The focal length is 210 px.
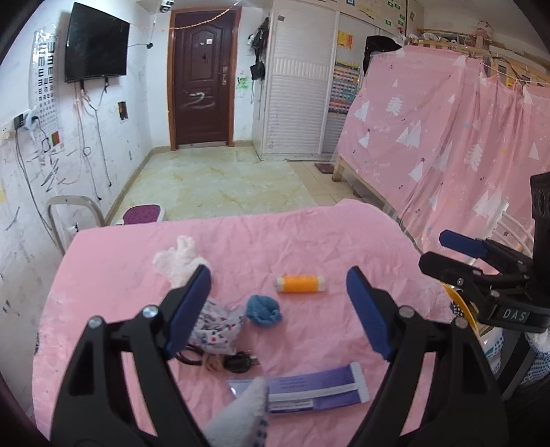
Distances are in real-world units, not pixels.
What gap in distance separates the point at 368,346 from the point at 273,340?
0.098m

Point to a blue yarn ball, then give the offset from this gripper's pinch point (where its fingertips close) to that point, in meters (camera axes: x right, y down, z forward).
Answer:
(264,309), offset (-0.012, 0.050, 0.051)

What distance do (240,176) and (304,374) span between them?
2.080m

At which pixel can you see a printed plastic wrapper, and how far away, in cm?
(215,325), 16.4 cm

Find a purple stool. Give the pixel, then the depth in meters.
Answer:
(143, 215), 1.279 meters

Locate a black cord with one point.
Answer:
(237, 361)

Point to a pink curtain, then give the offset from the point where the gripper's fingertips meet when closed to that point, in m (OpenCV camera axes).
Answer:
[447,144], offset (1.092, -0.501, 0.847)

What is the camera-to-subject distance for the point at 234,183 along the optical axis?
198.7 cm

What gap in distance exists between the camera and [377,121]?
1.512 m

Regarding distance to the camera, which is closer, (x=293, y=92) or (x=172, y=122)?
(x=293, y=92)

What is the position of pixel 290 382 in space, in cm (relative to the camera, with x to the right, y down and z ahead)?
(1.1, 13.5, 13.4)

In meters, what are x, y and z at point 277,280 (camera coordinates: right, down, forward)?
(-0.001, 0.070, 0.229)

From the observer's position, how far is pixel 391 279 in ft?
0.816

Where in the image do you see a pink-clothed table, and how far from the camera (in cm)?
[309, 234], 31.5 cm

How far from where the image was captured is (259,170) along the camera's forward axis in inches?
88.49

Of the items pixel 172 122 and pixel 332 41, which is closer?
pixel 332 41

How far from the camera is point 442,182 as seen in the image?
39.57 inches

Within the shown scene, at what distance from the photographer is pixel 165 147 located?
2.569 meters

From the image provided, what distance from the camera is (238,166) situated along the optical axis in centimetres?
230.8

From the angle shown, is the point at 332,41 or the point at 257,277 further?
the point at 332,41

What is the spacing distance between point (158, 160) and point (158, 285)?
2.671 metres

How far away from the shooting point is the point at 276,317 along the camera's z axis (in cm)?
18.0

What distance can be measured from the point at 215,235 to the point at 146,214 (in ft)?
4.288
